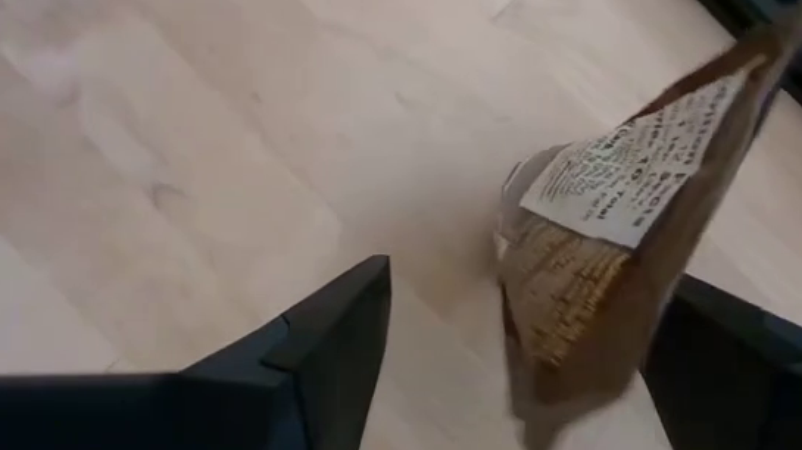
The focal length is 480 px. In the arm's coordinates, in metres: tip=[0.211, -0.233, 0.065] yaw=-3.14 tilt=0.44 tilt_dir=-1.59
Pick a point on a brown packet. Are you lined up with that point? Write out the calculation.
Brown packet: pixel (630, 250)
Where the gripper would land: (502, 273)
Gap right in the image ≈ 0.015 m
Gap up in the image ≈ 0.007 m
Image right, in the arm's axes = (cos(yaw), sin(yaw)) = (cos(-3.14), sin(-3.14)) = (-1.000, -0.002)
Image up, in the arm's axes = (-sin(yaw), cos(yaw)) = (0.002, -1.000)
Move = gap right * image right + gap up * image up = 0.015 * (-1.000, -0.002) + 0.007 * (0.002, -1.000) = (-0.015, -0.007) m
Target = tip + move = (0.211, -0.233) + (-0.015, -0.007) = (0.196, -0.240) m
Length of the move = sqrt((-0.015)^2 + (-0.007)^2) = 0.017 m
Lined up (within 0.02 m)? 0.017 < 0.02, so yes
